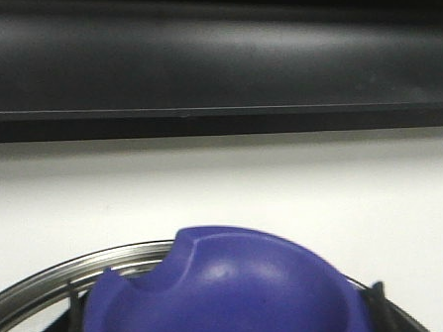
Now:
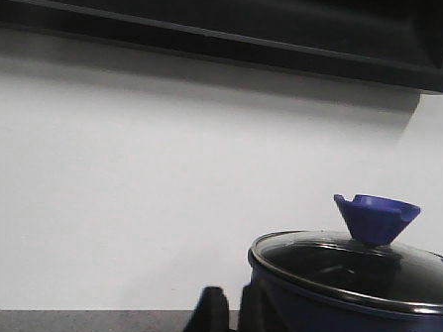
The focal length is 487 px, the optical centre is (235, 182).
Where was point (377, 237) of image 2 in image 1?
out of view
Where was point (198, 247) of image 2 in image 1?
out of view
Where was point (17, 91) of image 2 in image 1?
out of view
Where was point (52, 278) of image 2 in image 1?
out of view
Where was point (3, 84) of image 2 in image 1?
out of view
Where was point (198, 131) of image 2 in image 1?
[192, 208]
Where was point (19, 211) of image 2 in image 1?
out of view
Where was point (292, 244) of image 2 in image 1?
out of view
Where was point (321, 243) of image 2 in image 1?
out of view
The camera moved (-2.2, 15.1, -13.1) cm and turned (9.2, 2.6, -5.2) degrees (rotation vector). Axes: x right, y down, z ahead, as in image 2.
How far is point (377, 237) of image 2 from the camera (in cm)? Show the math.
Match in image 1: out of view, so can't triangulate
Estimated depth ≈ 33.5 cm
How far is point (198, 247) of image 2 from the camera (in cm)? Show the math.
Match in image 1: out of view, so can't triangulate
Estimated depth ≈ 59.4 cm
